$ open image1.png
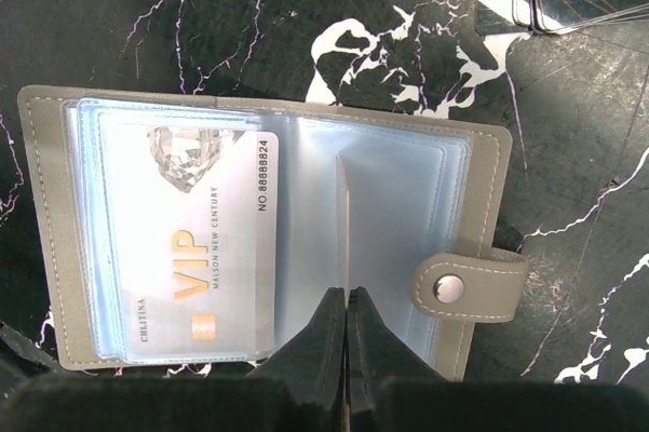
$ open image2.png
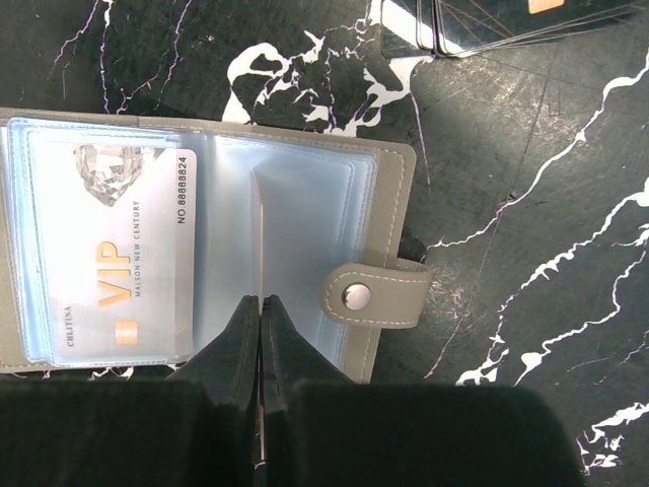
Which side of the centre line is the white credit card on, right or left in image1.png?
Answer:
Left.
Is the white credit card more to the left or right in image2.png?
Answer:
Left.
